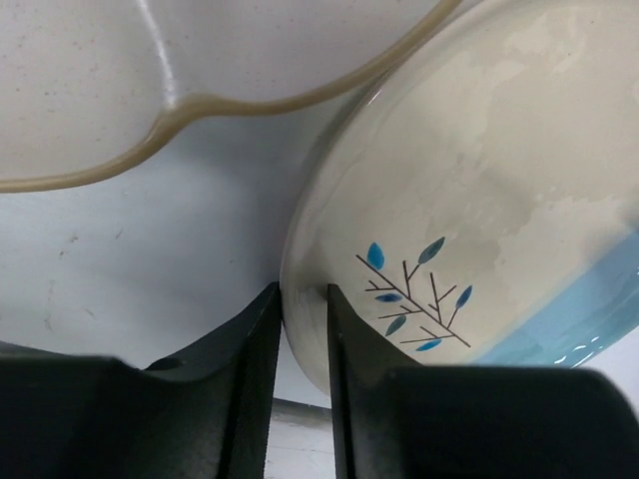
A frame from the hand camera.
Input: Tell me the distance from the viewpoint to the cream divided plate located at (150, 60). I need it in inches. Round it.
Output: Estimated at 4 in.
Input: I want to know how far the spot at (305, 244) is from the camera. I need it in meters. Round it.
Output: Roughly 0.13 m.
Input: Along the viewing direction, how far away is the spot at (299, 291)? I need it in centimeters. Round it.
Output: It's about 14 cm away.
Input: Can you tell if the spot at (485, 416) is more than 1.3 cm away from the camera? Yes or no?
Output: yes
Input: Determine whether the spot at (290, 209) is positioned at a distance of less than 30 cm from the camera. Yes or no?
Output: yes
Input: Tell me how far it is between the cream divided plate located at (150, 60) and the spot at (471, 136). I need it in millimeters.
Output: Straight line: 96 mm.
